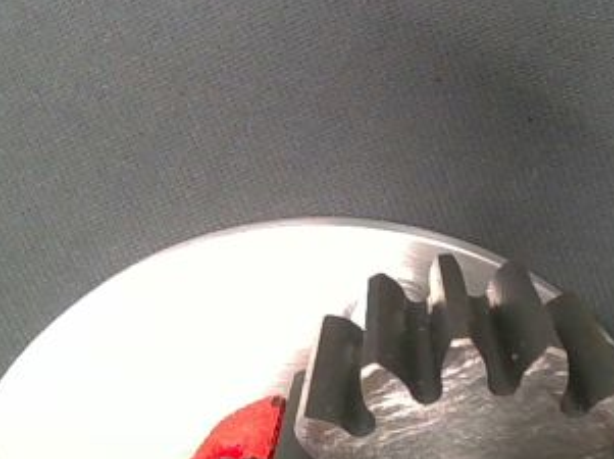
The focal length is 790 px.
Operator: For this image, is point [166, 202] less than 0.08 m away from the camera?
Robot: no
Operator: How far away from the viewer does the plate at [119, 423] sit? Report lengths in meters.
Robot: Roughly 0.139 m from the viewpoint.
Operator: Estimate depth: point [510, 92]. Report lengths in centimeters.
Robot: Roughly 12.7 cm.
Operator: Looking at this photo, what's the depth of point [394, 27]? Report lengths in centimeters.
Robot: Approximately 12.6 cm.
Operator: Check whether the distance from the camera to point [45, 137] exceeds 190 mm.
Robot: no
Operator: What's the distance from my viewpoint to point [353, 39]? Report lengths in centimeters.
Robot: About 12.7 cm from the camera.
